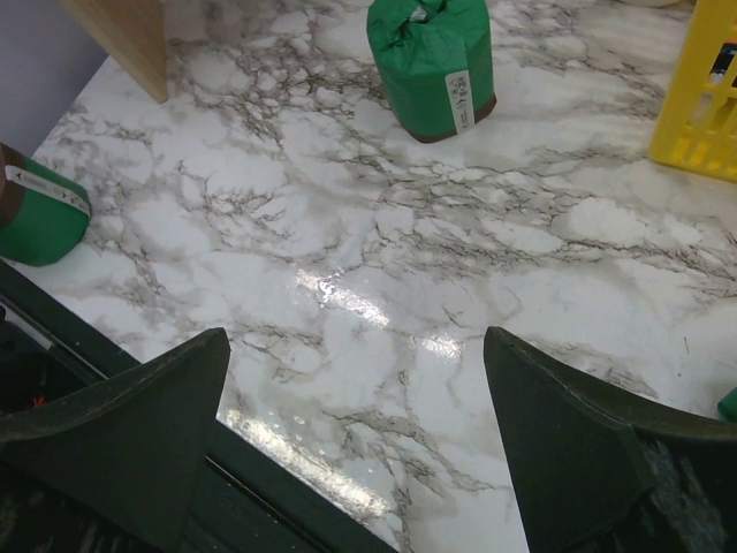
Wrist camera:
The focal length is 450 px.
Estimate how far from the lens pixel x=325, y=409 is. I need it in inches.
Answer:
16.3 in, roughly.
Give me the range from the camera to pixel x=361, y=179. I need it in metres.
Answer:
The depth is 0.485 m.
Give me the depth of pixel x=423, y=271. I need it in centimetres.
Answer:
Depth: 43.4 cm.
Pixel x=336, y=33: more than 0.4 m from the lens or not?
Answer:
Yes
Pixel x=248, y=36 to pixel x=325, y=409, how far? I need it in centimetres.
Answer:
They're about 50.2 cm apart.
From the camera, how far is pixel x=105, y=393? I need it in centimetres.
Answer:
9.1 cm or so.
